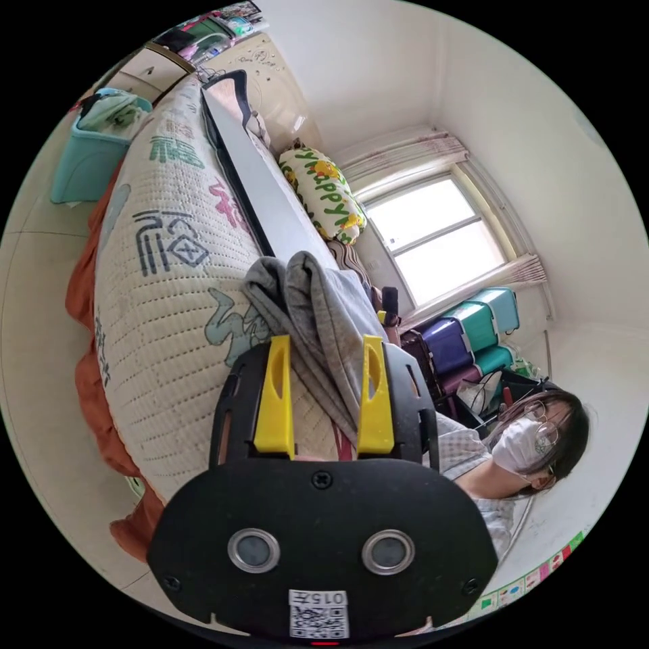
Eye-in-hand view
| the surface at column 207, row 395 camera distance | 10.0 cm. |
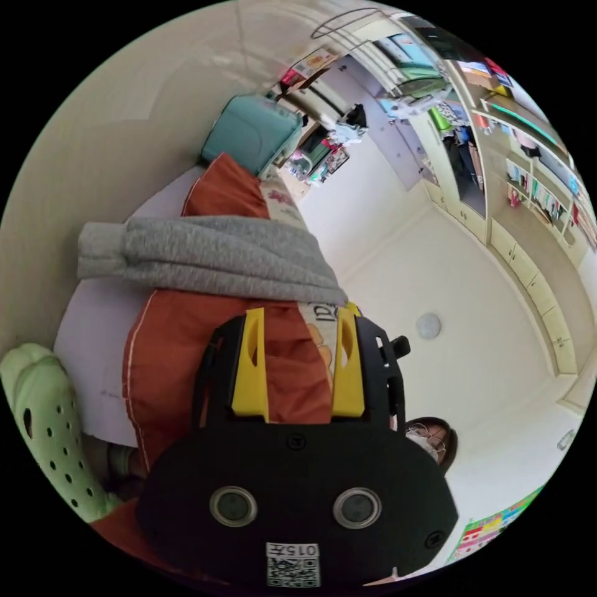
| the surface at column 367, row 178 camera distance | 162.2 cm. |
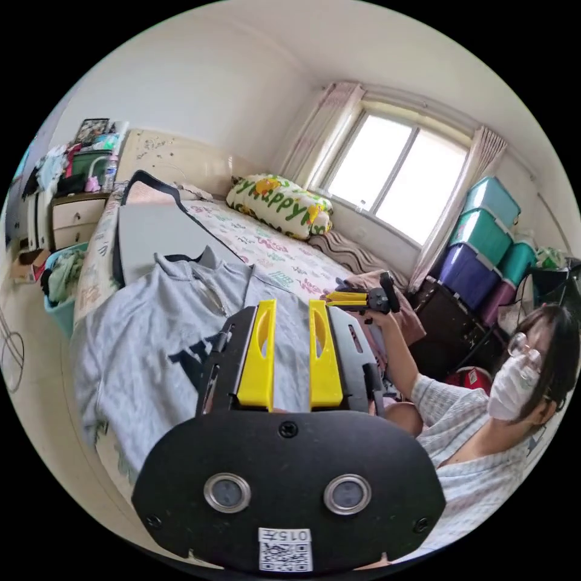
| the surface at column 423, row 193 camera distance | 129.9 cm. |
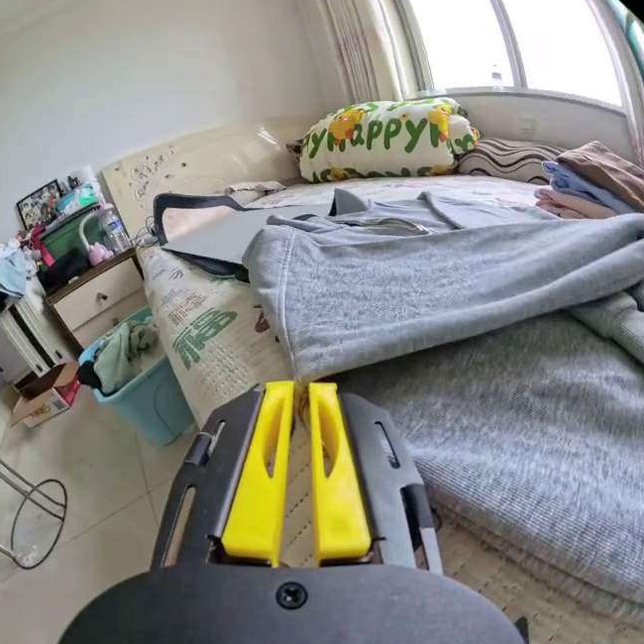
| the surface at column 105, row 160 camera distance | 133.7 cm. |
